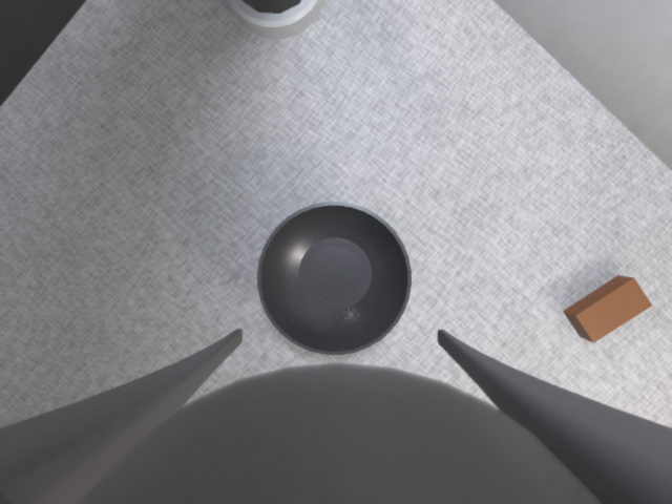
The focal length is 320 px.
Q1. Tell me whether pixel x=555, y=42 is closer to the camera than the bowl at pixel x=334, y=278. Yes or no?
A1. No

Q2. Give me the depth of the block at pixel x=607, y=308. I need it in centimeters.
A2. 28.7 cm

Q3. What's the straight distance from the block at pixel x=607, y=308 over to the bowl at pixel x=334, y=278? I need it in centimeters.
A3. 24.3 cm

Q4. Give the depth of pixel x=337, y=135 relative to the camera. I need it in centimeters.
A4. 30.1 cm

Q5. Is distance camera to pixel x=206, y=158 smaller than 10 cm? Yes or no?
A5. No

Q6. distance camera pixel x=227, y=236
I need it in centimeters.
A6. 30.9 cm

